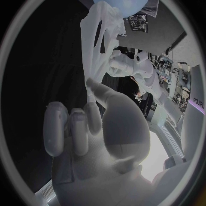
estimated depth of the spot at (x=63, y=96) (metres): 0.504
the spot at (x=76, y=56) depth (metres): 0.492
closest to lens, the spot at (x=63, y=63) or the spot at (x=121, y=41): spot at (x=63, y=63)
estimated depth of the spot at (x=68, y=48) (metres): 0.390
depth to the spot at (x=121, y=89) (metres): 2.649
